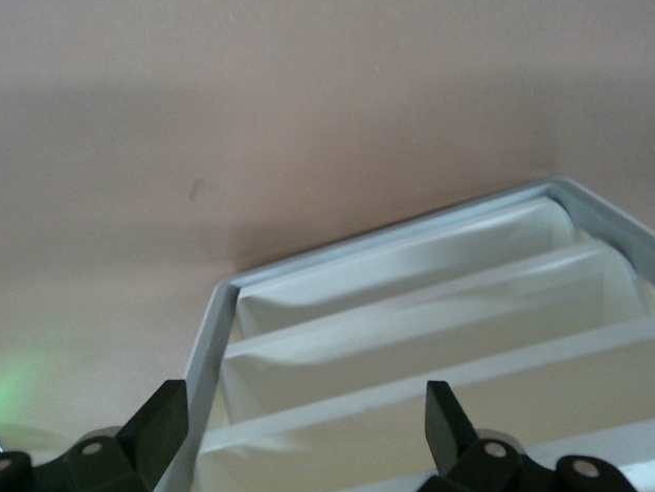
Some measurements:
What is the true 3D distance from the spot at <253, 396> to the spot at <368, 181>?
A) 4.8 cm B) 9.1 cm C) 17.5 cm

C

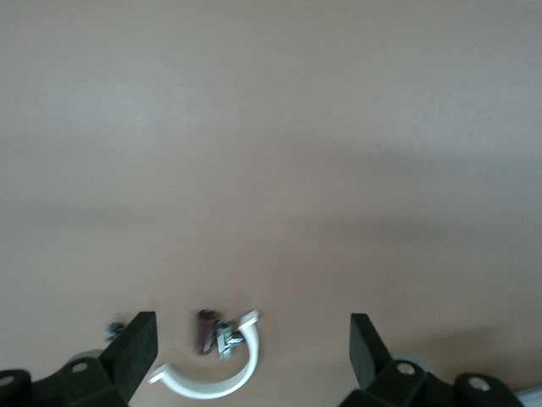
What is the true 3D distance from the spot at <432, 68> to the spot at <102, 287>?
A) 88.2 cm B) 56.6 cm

B

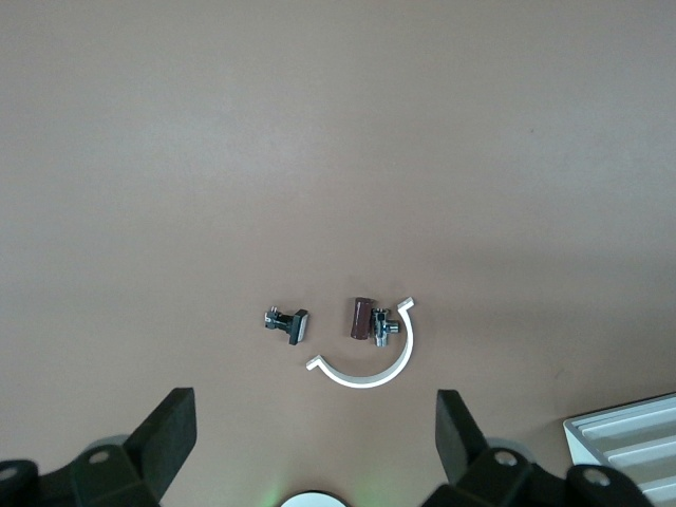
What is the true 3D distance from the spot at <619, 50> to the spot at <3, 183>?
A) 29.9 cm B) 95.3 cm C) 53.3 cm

B

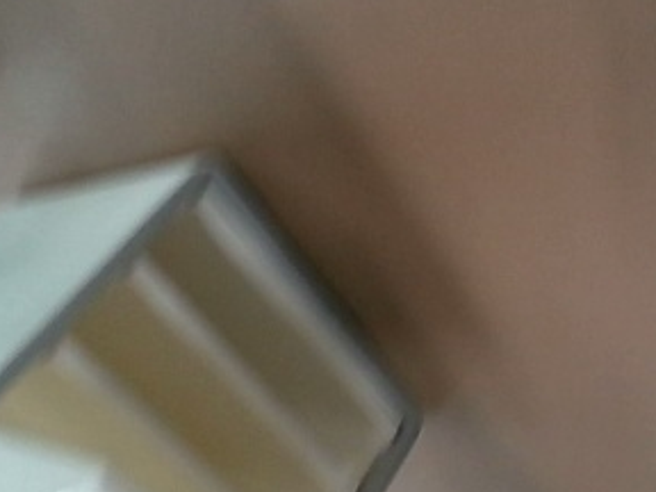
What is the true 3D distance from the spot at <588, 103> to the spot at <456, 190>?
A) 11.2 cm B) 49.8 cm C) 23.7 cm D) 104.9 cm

A

